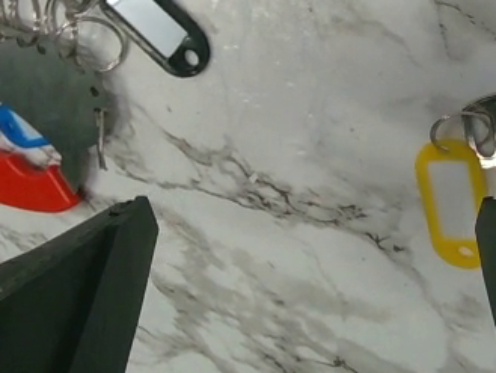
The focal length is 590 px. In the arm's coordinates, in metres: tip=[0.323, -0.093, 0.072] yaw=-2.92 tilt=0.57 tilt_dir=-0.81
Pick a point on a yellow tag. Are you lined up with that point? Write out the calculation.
Yellow tag: pixel (450, 201)
Where the gripper would land: (374, 131)
Gap right in the picture ≈ 0.027 m
Gap up in the picture ≈ -0.022 m
Picture right, in the arm's axes = (cos(yaw), sin(yaw)) = (cos(-2.92), sin(-2.92)) = (-0.976, -0.220)
Picture up, in the arm's axes = (-sin(yaw), cos(yaw)) = (0.220, -0.976)
Move = gap right * picture right + gap up * picture up = 0.027 * (-0.976, -0.220) + (-0.022) * (0.220, -0.976) = (-0.031, 0.016) m
Goal = tip + move = (0.323, -0.093) + (-0.031, 0.016) = (0.292, -0.077) m
Length of the move = sqrt((-0.031)^2 + 0.016^2) = 0.035 m
Lined up (within 0.02 m)? 0.035 >= 0.02, so no
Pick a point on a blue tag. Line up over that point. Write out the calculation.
Blue tag: pixel (18, 127)
Where the gripper would land: (374, 131)
Gap right in the picture ≈ -0.157 m
Gap up in the picture ≈ -0.014 m
Picture right, in the arm's axes = (cos(yaw), sin(yaw)) = (cos(-2.92), sin(-2.92)) = (-0.976, -0.220)
Picture up, in the arm's axes = (-sin(yaw), cos(yaw)) = (0.220, -0.976)
Move = gap right * picture right + gap up * picture up = -0.157 * (-0.976, -0.220) + (-0.014) * (0.220, -0.976) = (0.150, 0.048) m
Goal = tip + move = (0.323, -0.093) + (0.150, 0.048) = (0.473, -0.045) m
Length of the move = sqrt(0.150^2 + 0.048^2) = 0.157 m
Lined up already (within 0.02 m)? 0.157 >= 0.02, so no
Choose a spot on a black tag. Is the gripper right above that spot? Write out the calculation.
Black tag: pixel (151, 20)
Where the gripper would land: (374, 131)
Gap right in the picture ≈ -0.080 m
Gap up in the picture ≈ 0.035 m
Picture right, in the arm's axes = (cos(yaw), sin(yaw)) = (cos(-2.92), sin(-2.92)) = (-0.976, -0.220)
Picture up, in the arm's axes = (-sin(yaw), cos(yaw)) = (0.220, -0.976)
Move = gap right * picture right + gap up * picture up = -0.080 * (-0.976, -0.220) + 0.035 * (0.220, -0.976) = (0.086, -0.017) m
Goal = tip + move = (0.323, -0.093) + (0.086, -0.017) = (0.409, -0.110) m
Length of the move = sqrt(0.086^2 + (-0.017)^2) = 0.088 m
Lined up (within 0.02 m)? 0.088 >= 0.02, so no
